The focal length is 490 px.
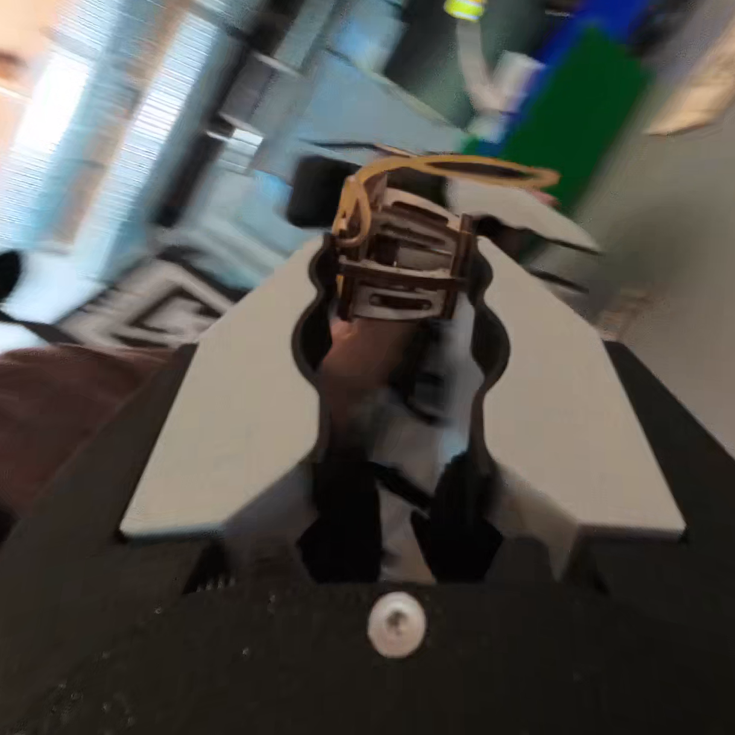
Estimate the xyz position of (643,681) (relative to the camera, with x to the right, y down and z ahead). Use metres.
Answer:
(0.026, 0.029, 0.049)

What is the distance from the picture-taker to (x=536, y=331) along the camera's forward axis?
0.094 meters

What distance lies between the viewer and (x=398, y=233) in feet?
0.438

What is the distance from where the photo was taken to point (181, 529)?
69 mm

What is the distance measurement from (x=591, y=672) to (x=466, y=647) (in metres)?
0.012

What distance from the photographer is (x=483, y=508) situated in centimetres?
7.9

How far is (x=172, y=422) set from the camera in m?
0.082

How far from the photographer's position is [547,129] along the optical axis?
0.495m

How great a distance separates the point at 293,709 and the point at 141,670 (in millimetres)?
15

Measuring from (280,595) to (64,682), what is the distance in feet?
0.066

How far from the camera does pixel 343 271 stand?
13.3 cm

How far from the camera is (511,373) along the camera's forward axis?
0.085 m

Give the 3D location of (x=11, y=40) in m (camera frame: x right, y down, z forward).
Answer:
(-2.073, -1.950, 2.744)

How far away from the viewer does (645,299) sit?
0.808 feet

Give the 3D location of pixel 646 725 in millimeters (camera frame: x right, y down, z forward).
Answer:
(25, 31, 47)
